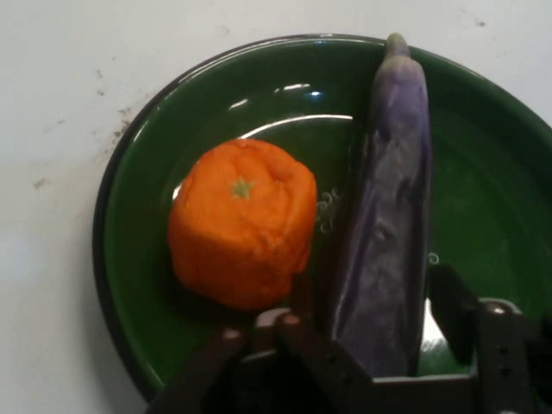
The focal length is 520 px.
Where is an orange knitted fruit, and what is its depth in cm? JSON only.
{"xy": [242, 225], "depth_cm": 18.9}
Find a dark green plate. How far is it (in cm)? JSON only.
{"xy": [147, 216], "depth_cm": 22.6}
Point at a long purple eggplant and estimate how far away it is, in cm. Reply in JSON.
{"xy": [388, 216], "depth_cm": 21.1}
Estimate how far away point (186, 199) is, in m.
0.193
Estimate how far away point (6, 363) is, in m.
0.201
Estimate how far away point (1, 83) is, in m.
0.273
